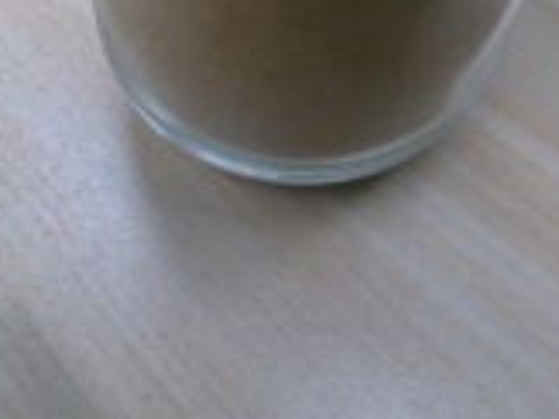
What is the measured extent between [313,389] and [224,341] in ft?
0.060

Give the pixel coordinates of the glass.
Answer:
(317, 15)

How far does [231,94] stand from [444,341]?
0.192ft

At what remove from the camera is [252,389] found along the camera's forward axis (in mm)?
130

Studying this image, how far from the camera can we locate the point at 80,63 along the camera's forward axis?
6.58 inches

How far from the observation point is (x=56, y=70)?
0.166m

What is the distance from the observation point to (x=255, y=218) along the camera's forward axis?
148mm

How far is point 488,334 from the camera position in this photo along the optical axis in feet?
0.452

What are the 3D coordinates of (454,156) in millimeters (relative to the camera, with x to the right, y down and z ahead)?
(36, -11, 158)

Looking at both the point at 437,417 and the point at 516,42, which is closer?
the point at 437,417

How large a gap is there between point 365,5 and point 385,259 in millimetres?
52

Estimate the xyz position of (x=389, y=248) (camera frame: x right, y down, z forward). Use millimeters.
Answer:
(21, 8, 146)

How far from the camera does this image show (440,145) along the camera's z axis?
15.9 cm

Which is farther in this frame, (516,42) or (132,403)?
(516,42)

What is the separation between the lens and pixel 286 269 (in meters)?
0.143

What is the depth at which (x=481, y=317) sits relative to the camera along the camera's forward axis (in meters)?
0.139

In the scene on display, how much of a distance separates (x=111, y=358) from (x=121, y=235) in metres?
0.026
